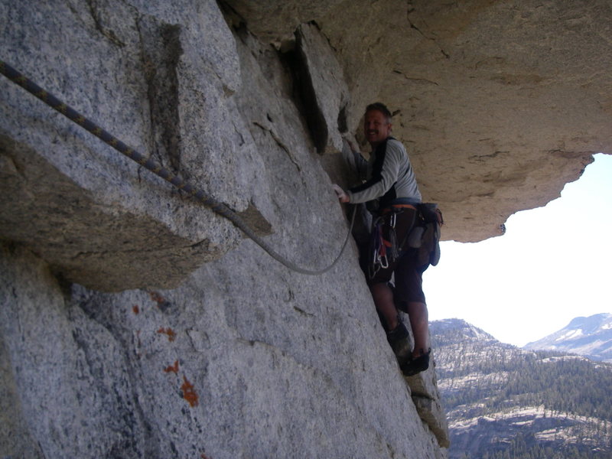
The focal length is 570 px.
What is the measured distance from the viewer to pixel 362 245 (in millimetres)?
4918

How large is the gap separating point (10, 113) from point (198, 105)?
76 cm

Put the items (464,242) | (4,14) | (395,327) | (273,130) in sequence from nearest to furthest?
(4,14), (273,130), (395,327), (464,242)

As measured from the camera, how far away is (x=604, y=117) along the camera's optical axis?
20.2 feet

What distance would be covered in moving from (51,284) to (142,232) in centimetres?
40

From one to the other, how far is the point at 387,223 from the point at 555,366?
1721 inches

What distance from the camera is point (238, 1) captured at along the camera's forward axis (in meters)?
3.40

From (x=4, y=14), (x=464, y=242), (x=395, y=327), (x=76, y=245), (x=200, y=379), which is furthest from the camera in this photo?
(x=464, y=242)

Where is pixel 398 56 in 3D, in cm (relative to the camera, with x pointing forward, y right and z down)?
(523, 85, -158)

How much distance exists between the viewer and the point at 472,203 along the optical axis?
27.5ft

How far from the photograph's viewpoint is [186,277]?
7.56 ft

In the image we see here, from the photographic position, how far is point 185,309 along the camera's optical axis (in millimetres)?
2547

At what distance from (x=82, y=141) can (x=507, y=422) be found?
42.6 m

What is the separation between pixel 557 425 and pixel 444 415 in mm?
33903

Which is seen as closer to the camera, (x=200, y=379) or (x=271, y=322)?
(x=200, y=379)

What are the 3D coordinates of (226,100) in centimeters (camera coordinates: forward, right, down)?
(246, -34, -55)

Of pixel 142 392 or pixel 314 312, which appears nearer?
pixel 142 392

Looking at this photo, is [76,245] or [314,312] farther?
[314,312]

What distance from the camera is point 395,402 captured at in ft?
14.2

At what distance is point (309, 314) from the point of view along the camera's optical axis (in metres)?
3.59

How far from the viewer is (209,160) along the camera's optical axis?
2139 mm

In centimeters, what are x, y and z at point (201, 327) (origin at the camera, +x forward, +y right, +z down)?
(258, -47, 44)

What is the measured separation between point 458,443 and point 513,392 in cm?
735
